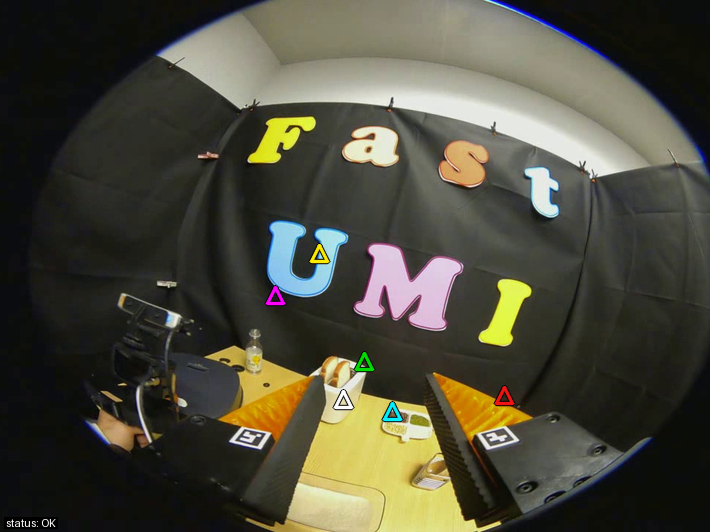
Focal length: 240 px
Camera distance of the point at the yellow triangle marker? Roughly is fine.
about 0.91 m
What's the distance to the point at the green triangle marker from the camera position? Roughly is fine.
about 0.87 m
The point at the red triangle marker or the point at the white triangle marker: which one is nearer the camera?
the point at the white triangle marker
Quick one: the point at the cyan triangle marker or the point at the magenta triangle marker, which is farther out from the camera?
the point at the magenta triangle marker
